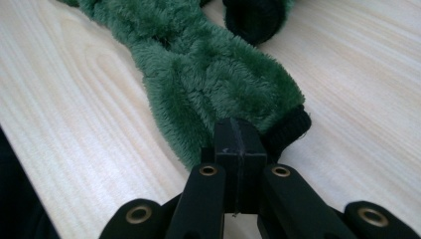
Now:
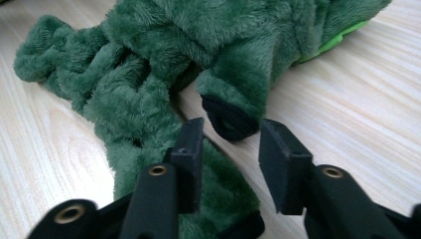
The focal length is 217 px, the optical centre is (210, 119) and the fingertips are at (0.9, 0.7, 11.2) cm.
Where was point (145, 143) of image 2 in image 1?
[172, 45]
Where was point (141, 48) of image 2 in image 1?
out of view
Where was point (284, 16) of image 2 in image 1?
out of view
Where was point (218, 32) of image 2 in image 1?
out of view
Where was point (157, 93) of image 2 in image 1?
out of view
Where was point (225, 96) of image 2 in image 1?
out of view
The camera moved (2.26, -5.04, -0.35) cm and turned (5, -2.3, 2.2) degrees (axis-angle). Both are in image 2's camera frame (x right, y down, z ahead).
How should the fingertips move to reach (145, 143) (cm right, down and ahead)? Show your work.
Match in image 1: (172, 45)
Lens distortion: small
Corrected for the turn = (172, 45) rotated by (-5, 2.3, -2.2) degrees = (179, 67)
Disparity in y = 67 - 143 = -76 px
Pixels from centre = 67 - 119 = -52 px
Depth = (focal length × move down - pixels from centre × move ahead) / disparity = (217 × (-5.04) - (-52) × (-0.35)) / (-76) = (-1093.68 - 18.2) / (-76) = -1111.88 / (-76) = 14.6 cm
Right of the camera = (x - centre x) × depth / focal length = (145 - 210) × 14.6 / 217 = -4.4 cm
Down from the camera = (y - centre y) × depth / focal length = (143 - 119) × 14.6 / 217 = 1.6 cm
From the fingertips = (right, down, depth) - fingertips = (-4.4, 1.6, 14.6) - (0.9, 0.7, 11.2) = (-5.3, 0.9, 3.4) cm
Would the fingertips close on that exact spot? no
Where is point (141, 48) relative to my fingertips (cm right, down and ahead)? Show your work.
Match in image 1: out of view, so can't triangulate
Depth by eye ≈ 14.1 cm
Right of the camera = (x - centre x) × depth / focal length = (141 - 210) × 14.1 / 217 = -4.5 cm
Down from the camera = (y - centre y) × depth / focal length = (48 - 119) × 14.1 / 217 = -4.6 cm
From the fingertips = (right, down, depth) - fingertips = (-4.5, -4.6, 14.1) - (0.9, 0.7, 11.2) = (-5.4, -5.3, 2.9) cm
Would the fingertips close on that exact spot? no
